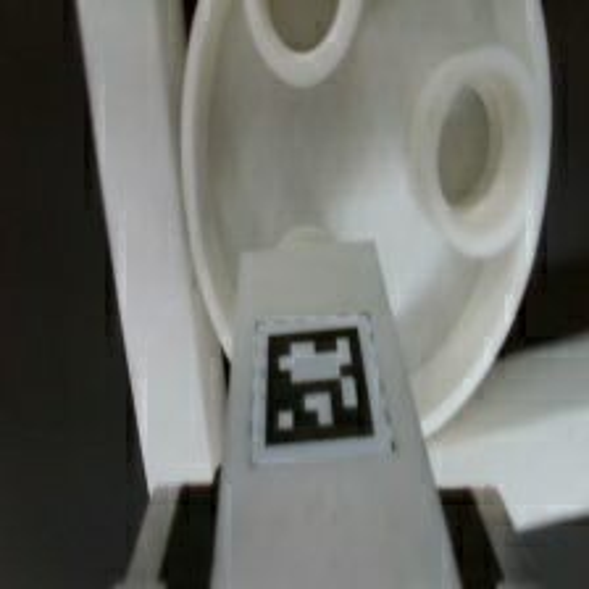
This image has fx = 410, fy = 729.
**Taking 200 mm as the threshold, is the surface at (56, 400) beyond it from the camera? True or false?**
false

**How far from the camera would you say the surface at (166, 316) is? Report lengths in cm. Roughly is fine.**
12 cm

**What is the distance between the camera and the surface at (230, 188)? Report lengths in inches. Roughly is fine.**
5 in

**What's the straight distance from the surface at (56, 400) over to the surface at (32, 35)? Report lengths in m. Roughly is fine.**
0.07 m

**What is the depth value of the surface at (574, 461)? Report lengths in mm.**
124 mm

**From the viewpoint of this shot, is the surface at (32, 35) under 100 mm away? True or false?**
false

